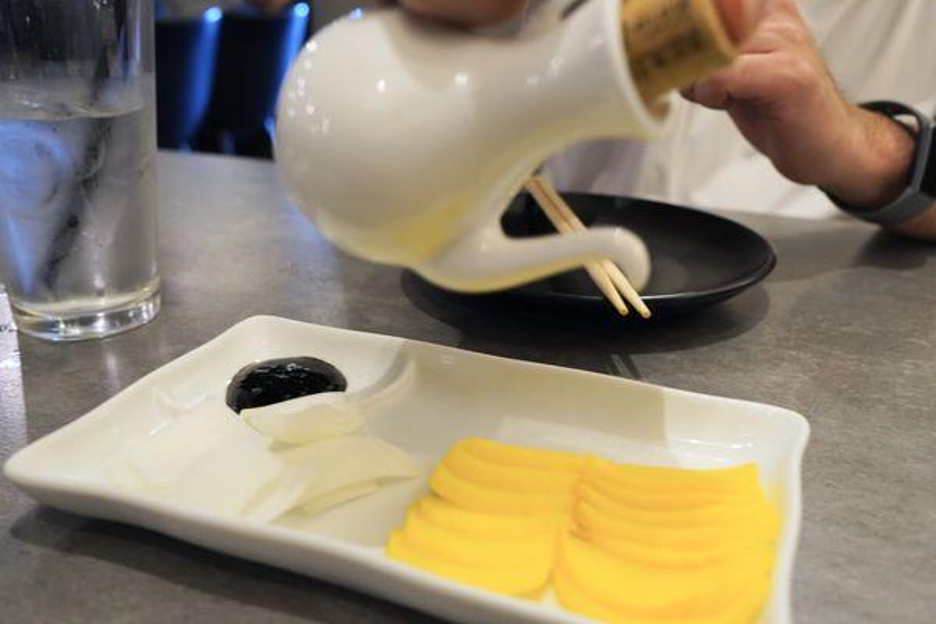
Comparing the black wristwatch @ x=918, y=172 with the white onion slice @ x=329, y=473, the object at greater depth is the black wristwatch.
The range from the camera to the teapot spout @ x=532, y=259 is 37.9 centimetres.
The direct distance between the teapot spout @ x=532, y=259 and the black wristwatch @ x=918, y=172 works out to 33.8 centimetres.
